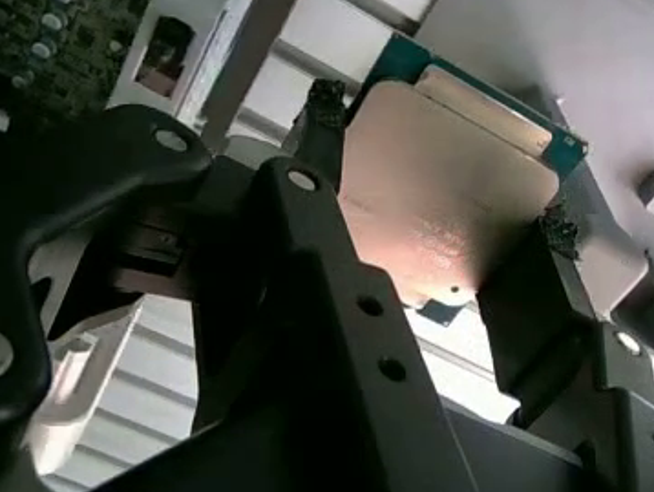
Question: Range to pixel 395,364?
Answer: Looks like 8.0 cm.

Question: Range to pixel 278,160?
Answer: Looks like 11.3 cm.

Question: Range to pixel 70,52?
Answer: Looks like 33.6 cm.

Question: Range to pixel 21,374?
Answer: Looks like 6.6 cm.

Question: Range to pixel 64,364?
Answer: Looks like 24.4 cm.

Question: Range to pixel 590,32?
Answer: Looks like 32.6 cm.

